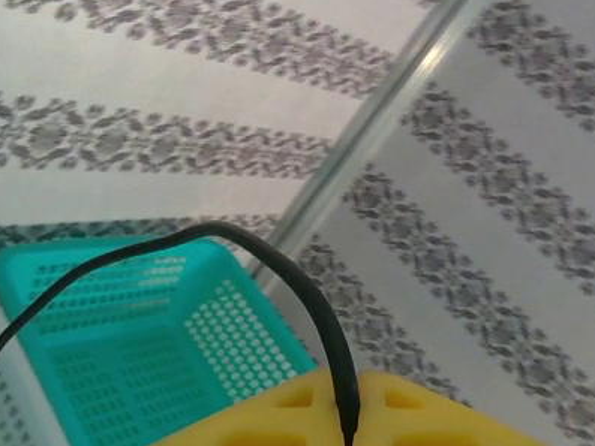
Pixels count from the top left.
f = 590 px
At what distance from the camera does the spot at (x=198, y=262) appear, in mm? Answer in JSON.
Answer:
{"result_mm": 669}
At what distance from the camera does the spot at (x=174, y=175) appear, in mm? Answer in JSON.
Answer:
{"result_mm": 620}
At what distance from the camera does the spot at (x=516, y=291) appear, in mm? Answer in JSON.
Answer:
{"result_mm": 676}
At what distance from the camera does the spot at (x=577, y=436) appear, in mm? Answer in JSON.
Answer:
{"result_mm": 644}
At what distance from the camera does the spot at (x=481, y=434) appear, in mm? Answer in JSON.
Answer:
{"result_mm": 71}
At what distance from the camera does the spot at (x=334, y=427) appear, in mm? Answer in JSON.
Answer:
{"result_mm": 75}
